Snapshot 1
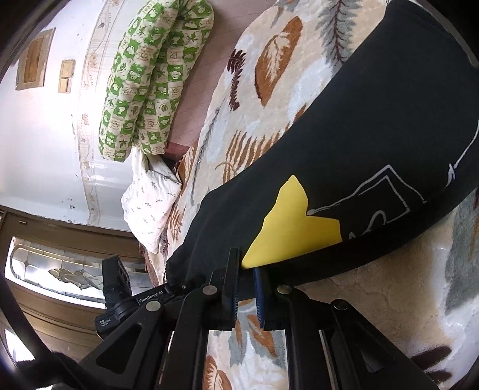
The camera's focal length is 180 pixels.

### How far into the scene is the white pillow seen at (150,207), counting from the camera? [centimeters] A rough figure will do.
55 cm

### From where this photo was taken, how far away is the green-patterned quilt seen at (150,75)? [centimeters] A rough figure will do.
29 cm

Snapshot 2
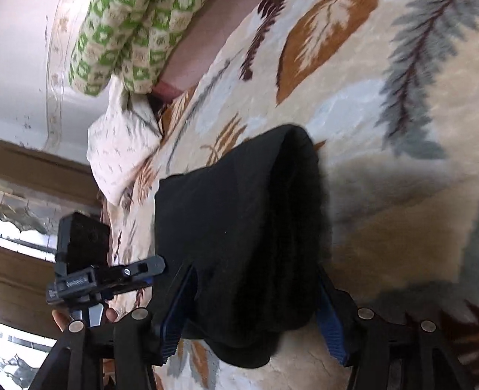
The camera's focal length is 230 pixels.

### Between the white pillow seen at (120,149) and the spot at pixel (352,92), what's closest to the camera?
the spot at pixel (352,92)

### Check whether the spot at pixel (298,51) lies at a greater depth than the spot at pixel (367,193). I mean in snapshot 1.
yes

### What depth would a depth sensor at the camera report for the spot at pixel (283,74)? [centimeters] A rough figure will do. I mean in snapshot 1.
18 cm

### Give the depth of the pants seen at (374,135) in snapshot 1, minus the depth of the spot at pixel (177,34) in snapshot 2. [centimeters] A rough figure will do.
-26 cm

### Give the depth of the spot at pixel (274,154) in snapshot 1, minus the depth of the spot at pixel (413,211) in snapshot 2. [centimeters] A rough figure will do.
6 cm

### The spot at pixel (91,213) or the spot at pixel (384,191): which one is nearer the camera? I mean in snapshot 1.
the spot at pixel (384,191)

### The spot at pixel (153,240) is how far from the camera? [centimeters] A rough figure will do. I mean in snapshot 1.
63 cm

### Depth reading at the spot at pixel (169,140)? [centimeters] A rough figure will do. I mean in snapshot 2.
48 cm

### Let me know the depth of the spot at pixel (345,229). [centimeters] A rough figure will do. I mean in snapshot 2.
11 cm

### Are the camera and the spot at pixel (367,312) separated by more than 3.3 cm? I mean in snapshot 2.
yes

